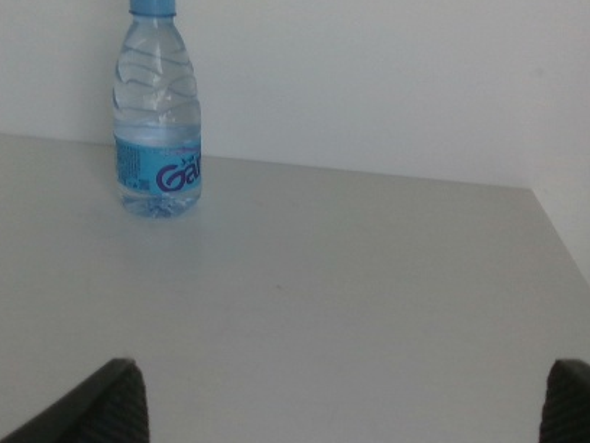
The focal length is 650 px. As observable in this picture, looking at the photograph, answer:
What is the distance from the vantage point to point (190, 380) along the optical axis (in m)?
0.351

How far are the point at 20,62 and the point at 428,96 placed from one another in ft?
1.246

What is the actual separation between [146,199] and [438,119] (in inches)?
11.36

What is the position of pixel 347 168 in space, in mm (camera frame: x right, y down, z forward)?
(53, -53, 651)

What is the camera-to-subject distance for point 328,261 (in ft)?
1.587

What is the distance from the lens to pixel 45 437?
87 mm

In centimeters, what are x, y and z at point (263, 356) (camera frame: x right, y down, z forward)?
(-1.8, 7.8, 37.3)

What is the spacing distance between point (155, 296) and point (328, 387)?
0.446 ft

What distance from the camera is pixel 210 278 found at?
44.8 centimetres

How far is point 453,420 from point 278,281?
0.160 m

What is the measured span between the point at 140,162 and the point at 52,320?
0.497ft

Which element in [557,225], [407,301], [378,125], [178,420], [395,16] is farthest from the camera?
[557,225]

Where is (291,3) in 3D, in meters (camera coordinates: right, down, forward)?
(-0.003, -0.191, 0.579)

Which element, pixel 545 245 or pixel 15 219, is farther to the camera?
pixel 545 245

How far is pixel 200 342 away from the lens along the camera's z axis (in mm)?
381

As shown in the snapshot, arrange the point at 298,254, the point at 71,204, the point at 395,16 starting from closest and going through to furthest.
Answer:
the point at 298,254
the point at 71,204
the point at 395,16

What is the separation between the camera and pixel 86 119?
0.637 meters

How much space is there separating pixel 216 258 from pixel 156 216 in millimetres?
76

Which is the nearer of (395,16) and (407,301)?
(407,301)

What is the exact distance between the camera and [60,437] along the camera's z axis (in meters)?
0.087

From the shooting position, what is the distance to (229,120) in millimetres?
632

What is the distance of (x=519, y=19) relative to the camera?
0.579 m
